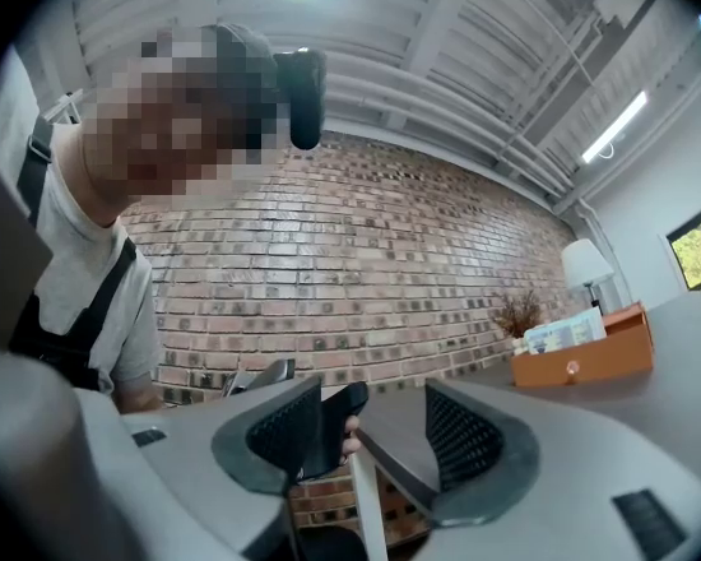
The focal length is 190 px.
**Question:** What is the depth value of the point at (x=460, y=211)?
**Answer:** 1048 mm

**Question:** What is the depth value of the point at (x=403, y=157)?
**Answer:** 1168 mm

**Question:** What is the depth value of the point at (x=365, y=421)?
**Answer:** 233 mm

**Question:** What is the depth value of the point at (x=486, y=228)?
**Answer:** 1048 mm

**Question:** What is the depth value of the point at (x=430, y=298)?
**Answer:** 716 mm

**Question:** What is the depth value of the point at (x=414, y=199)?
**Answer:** 973 mm

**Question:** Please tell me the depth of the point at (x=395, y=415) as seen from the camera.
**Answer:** 248 mm

